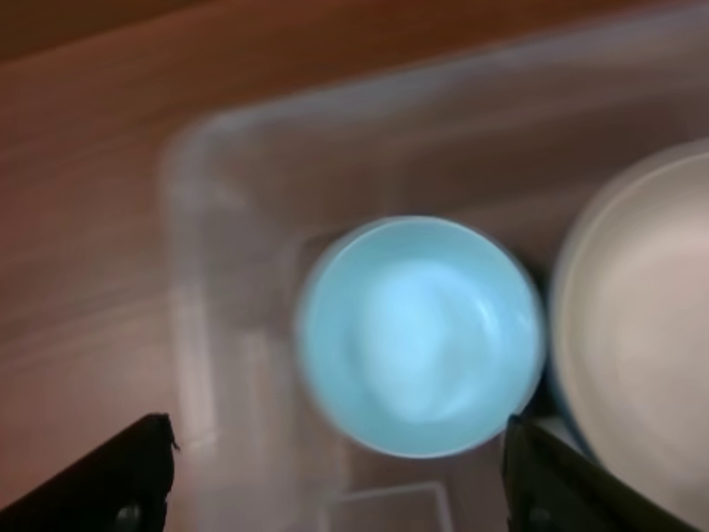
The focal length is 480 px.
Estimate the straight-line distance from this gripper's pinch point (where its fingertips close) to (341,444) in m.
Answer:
0.216

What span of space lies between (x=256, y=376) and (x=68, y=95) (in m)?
0.290

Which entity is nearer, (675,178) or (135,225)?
(675,178)

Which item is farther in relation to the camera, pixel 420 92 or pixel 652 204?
pixel 652 204

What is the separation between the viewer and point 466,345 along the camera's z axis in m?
0.273

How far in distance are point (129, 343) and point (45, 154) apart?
0.181 m

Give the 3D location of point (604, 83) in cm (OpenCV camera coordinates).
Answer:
(12.0, -8.8, 23.2)

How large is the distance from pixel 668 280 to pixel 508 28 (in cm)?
20.7

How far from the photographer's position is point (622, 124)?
0.884 feet

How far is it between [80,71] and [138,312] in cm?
22.2

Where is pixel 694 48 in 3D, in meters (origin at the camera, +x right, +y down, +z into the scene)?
(0.153, -0.098, 0.218)

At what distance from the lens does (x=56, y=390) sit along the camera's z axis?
1.094 feet

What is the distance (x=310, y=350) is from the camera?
254 millimetres

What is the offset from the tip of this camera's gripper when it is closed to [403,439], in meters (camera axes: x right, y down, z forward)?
(0.028, 0.053, 0.145)

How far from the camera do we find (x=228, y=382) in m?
0.317

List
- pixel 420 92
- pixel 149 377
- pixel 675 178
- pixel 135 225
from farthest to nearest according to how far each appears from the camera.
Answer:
pixel 135 225 → pixel 149 377 → pixel 675 178 → pixel 420 92

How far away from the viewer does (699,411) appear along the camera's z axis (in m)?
0.238

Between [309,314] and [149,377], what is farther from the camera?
[149,377]

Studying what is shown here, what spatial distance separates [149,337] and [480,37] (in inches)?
12.53

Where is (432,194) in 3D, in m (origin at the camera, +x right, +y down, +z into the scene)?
(0.050, -0.046, 0.312)

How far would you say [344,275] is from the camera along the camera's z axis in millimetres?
269

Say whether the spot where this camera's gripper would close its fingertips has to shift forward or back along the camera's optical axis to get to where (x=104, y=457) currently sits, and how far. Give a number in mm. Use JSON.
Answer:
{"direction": "back", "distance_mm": 23}

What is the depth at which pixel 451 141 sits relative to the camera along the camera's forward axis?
0.853 ft

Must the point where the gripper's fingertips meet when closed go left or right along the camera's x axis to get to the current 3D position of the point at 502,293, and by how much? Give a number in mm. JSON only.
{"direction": "right", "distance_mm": 80}

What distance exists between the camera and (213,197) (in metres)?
0.232

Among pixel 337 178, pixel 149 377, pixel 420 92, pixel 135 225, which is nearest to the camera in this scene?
pixel 420 92

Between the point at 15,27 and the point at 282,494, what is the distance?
1.432ft
